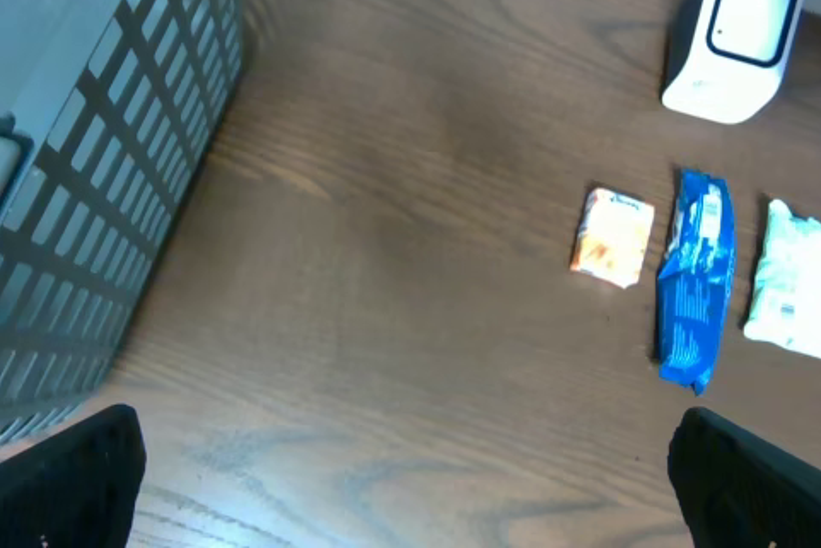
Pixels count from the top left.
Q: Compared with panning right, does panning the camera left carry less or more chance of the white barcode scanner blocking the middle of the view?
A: less
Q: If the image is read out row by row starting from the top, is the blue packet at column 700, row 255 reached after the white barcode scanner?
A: yes
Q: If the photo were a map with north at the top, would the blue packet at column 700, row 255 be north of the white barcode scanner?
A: no
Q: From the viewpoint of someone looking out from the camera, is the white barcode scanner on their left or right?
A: right
